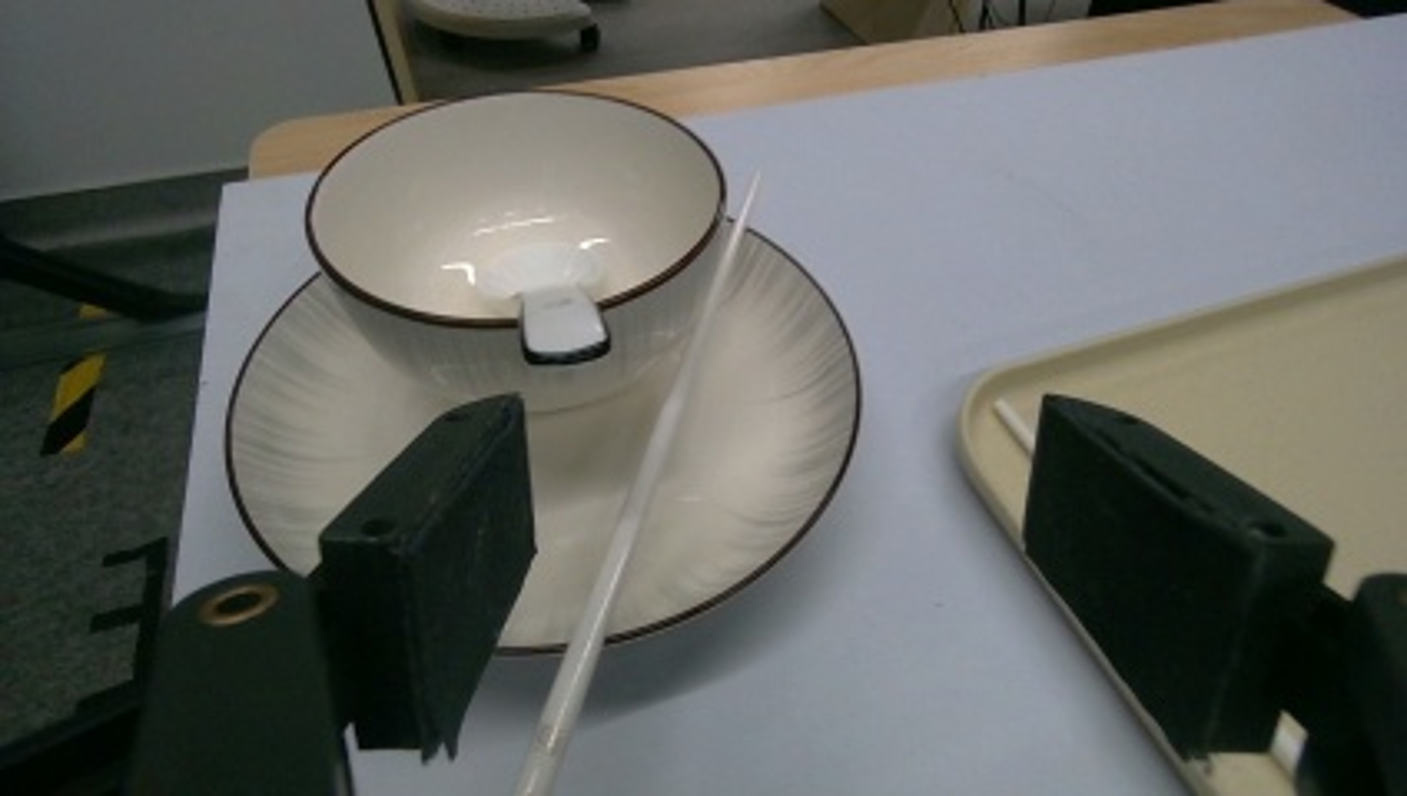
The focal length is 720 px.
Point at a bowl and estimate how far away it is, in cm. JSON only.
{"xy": [516, 213], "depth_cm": 24.8}
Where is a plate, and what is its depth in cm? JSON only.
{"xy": [330, 409], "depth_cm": 22.4}
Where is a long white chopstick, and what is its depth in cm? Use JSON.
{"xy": [582, 648], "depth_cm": 15.3}
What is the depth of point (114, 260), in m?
1.161
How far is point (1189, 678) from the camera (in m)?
0.071
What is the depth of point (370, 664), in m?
0.067
